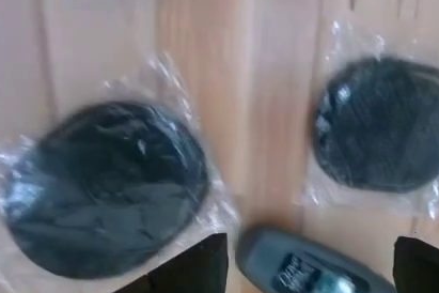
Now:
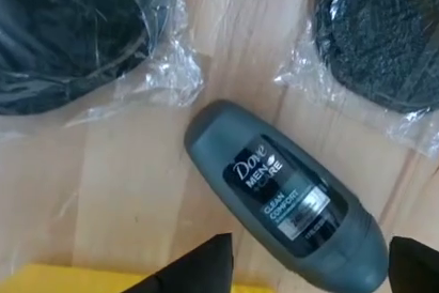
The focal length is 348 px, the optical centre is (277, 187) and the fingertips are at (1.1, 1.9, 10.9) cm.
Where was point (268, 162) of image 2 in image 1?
[302, 269]
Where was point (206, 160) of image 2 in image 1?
[256, 275]
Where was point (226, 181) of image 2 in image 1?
[274, 288]
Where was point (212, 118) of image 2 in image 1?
[253, 244]
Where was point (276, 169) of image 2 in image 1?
[309, 273]
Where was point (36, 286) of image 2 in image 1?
out of view
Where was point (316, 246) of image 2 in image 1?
out of view
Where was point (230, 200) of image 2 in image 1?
out of view
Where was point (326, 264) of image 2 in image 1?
out of view
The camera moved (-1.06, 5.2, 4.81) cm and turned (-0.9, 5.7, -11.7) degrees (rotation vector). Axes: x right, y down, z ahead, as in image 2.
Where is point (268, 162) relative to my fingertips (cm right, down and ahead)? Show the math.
Same point in image 1: (302, 269)
Lens distortion: small
Corrected for the turn = (302, 269) rotated by (0.9, -5.7, 11.7) degrees = (251, 263)
Disparity in y = 263 - 162 = 101 px
Pixels from centre = 263 - 187 = 76 px
Depth = (focal length * move down - pixels from centre * move ahead) / disparity = (348 * 5.2 - 76 * 4.81) / 101 = (1809.6 - 365.56) / 101 = 1444.04 / 101 = 14.3 cm
Right of the camera = (x - centre x) * depth / focal length = (268 - 277) * 14.3 / 348 = -0.4 cm
Down from the camera = (y - centre y) * depth / focal length = (162 - 187) * 14.3 / 348 = -1.0 cm
Offset = (right, down, depth) - fingertips = (-0.4, -1.0, 14.3) - (1.1, 1.9, 10.9) = (-1.5, -2.9, 3.4) cm
Between the fingers? no
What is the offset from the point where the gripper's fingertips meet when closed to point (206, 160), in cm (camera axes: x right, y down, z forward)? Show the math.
Same point in image 1: (256, 275)
Lens distortion: small
Corrected for the turn = (256, 275) rotated by (0.9, -5.7, 11.7) degrees = (204, 261)
Disparity in y = 261 - 160 = 101 px
Pixels from centre = 261 - 187 = 74 px
Depth = (focal length * move down - pixels from centre * move ahead) / disparity = (348 * 5.2 - 74 * 4.81) / 101 = (1809.6 - 355.94) / 101 = 1453.66 / 101 = 14.4 cm
Right of the camera = (x - centre x) * depth / focal length = (206 - 277) * 14.4 / 348 = -2.9 cm
Down from the camera = (y - centre y) * depth / focal length = (160 - 187) * 14.4 / 348 = -1.1 cm
Offset = (right, down, depth) - fingertips = (-2.9, -1.1, 14.4) - (1.1, 1.9, 10.9) = (-4.0, -3.0, 3.5) cm
Between the fingers? no
